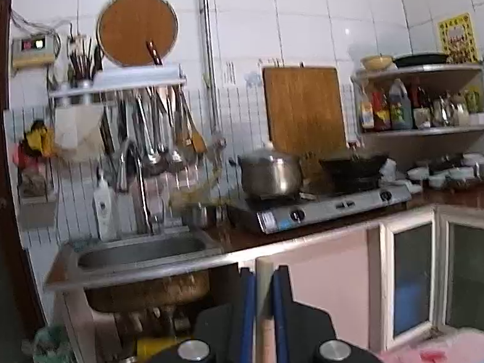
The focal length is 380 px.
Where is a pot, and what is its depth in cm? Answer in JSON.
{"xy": [268, 175], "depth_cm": 142.3}
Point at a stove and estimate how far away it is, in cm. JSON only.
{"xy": [247, 213], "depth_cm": 138.5}
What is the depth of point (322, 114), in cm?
194.0
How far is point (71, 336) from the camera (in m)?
0.982
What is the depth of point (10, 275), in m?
1.394
